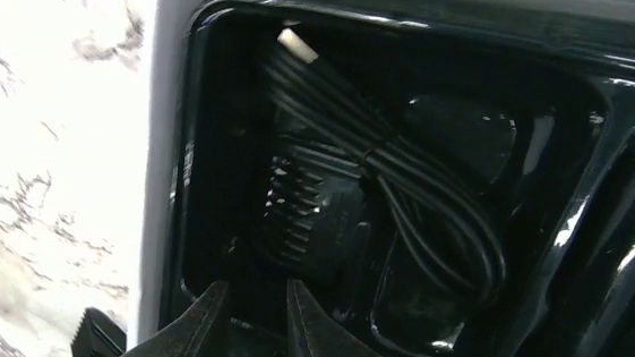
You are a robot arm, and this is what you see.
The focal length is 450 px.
(1) Align with the black tray at pixel 186,184: left or right?
[A] left
[B] right
Solution: [A] left
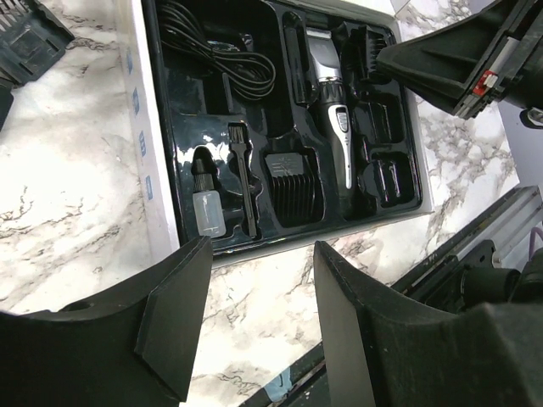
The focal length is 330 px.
(2) Align with the small brush at pixel 242,174: left or right?
[A] right
[B] left
Solution: [B] left
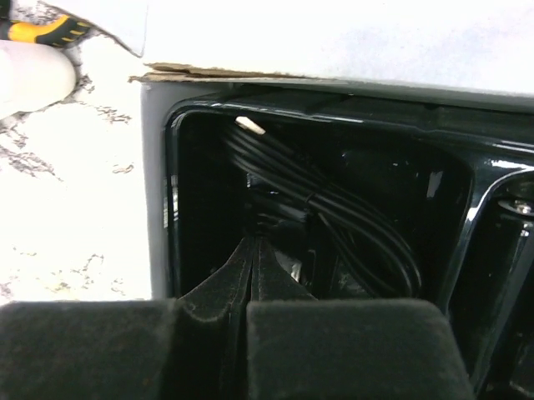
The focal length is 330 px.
(3) Align with the black tray at pixel 171,208: left or right?
[A] left
[B] right
Solution: [A] left
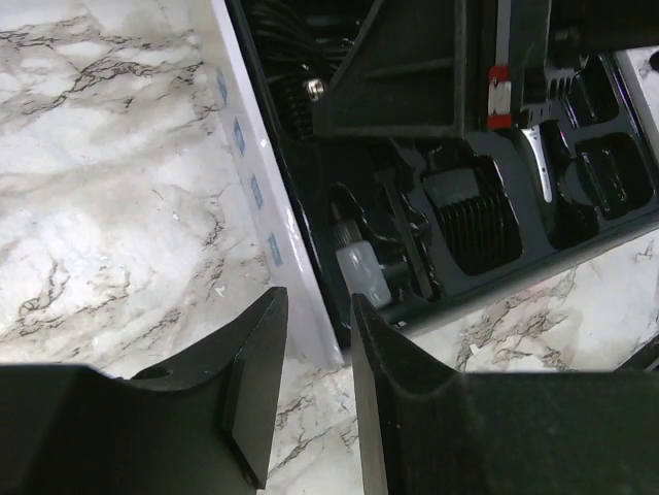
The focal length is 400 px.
(4) Align with the white case at pixel 250,186: left or right?
[A] right
[B] left
Solution: [B] left
